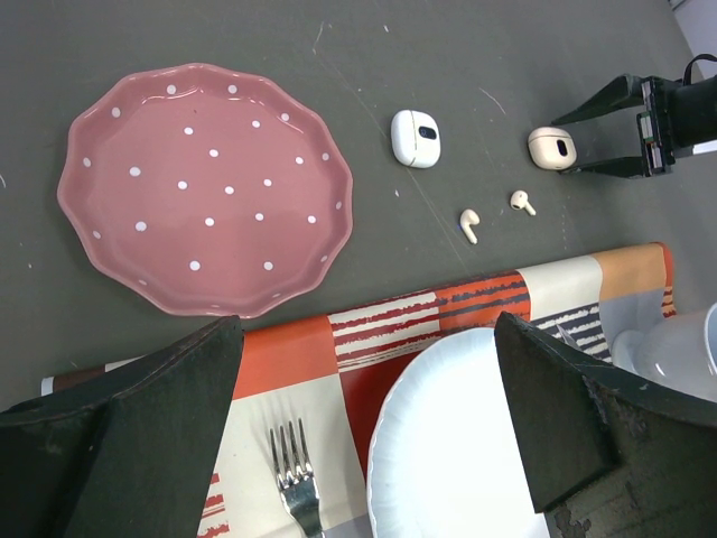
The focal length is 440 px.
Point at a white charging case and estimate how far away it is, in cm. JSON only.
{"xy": [415, 129], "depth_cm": 38.7}
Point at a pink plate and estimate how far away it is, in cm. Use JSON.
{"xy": [205, 189], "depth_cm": 31.6}
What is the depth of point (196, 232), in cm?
30.5
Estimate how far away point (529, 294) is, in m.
0.385
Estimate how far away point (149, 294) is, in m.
0.273
